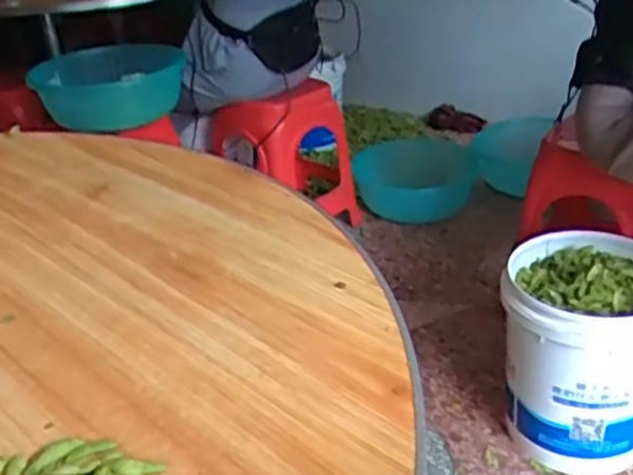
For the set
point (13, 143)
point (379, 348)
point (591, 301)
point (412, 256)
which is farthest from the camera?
point (412, 256)

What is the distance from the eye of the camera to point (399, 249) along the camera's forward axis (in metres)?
2.133

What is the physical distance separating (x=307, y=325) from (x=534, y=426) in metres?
0.941

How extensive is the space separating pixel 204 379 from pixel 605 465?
1.072m

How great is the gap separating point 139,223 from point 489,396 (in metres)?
1.069

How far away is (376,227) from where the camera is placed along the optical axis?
2.241m

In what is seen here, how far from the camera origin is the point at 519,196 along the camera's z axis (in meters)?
2.290

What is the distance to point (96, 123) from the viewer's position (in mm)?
1789

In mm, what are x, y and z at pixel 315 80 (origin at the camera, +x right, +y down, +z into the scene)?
(-2, -445, 2066)

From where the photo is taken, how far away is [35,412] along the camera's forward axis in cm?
51.3

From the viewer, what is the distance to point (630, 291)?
129.3cm

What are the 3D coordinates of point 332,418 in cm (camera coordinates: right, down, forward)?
(1.0, 12.2, 49.1)

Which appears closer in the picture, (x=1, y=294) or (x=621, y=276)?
(x=1, y=294)

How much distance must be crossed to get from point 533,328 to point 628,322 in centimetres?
15.0

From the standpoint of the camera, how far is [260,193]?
81.0cm

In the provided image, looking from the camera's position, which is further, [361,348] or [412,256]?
[412,256]

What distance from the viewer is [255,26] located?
1884mm

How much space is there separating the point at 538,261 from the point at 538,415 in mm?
299

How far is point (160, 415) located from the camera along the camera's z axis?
0.504 metres

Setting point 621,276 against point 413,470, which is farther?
point 621,276

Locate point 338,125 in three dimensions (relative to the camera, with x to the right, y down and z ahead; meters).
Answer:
(0.066, -0.335, 2.181)

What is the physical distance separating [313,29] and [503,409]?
43.87 inches

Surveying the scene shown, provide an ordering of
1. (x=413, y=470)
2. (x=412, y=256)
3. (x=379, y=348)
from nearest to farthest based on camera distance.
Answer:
(x=413, y=470) < (x=379, y=348) < (x=412, y=256)
